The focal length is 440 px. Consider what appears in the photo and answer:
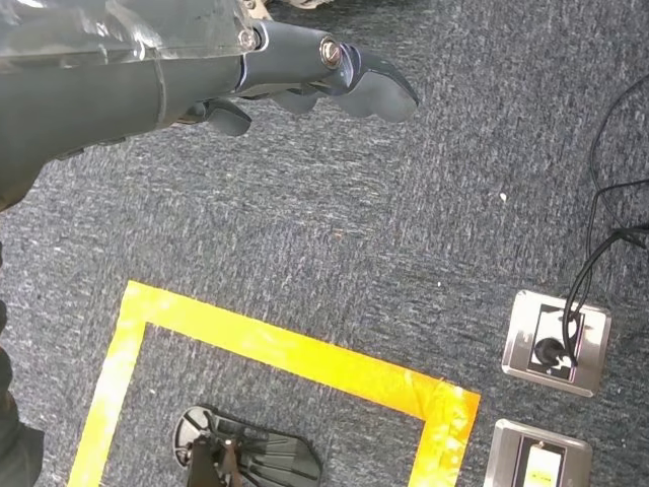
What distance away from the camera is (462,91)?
26.21 inches

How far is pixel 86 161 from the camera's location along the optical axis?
0.82 m

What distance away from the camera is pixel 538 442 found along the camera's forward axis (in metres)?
0.58

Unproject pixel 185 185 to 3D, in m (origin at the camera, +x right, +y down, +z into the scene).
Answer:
(-0.245, -0.102, 0.757)

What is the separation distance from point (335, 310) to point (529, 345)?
10.65 inches

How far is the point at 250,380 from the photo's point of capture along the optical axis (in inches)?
26.72

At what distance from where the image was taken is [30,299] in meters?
0.81

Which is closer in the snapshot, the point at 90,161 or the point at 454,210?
the point at 454,210

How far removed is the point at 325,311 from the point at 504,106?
405mm

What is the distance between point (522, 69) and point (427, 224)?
0.27m

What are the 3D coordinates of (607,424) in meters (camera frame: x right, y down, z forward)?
(0.359, 0.230, 0.566)

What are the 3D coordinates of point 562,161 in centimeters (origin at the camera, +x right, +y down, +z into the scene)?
(33.3, -11.5, 62.2)

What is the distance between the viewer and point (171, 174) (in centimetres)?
76.6

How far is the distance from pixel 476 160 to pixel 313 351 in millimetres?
371

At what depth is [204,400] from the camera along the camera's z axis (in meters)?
0.69

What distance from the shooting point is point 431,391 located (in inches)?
24.31

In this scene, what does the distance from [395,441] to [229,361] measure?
27.7 cm

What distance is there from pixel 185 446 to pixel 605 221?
694mm

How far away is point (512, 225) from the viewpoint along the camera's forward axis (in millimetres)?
625

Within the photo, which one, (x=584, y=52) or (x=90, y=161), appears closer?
(x=584, y=52)

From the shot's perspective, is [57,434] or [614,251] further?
[57,434]
